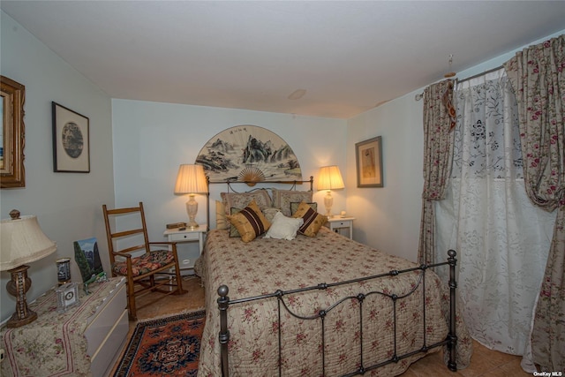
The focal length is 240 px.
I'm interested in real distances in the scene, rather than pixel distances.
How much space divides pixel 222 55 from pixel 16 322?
2250 millimetres

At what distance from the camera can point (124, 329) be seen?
203 cm

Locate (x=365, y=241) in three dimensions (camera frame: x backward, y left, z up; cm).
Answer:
(-377, -129, -83)

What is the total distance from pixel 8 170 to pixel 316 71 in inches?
97.0

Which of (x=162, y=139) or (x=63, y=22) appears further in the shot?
(x=162, y=139)

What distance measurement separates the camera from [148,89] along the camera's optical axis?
283cm

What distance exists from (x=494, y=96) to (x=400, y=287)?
6.05ft

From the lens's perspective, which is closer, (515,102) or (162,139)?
(515,102)

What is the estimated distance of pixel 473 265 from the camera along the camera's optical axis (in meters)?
2.21

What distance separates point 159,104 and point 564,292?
14.3 feet

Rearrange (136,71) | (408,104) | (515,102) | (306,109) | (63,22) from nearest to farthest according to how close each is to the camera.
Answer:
1. (63,22)
2. (515,102)
3. (136,71)
4. (408,104)
5. (306,109)

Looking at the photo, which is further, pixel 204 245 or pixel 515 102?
pixel 204 245

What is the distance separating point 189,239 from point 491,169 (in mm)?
3253

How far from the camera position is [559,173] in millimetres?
1643

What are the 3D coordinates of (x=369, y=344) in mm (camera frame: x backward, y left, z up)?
(-1530, -553, -994)

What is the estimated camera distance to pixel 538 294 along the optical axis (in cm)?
181

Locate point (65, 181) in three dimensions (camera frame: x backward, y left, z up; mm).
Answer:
(-2146, 1935, 63)

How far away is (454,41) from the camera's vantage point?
1.89 metres

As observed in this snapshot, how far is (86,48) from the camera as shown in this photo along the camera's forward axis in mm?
1941

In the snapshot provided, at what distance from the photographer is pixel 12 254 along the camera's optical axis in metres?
1.27

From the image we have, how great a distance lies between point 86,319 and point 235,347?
0.97m

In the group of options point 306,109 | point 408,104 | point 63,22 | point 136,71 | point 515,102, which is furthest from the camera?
point 306,109

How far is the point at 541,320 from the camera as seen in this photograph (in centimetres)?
170
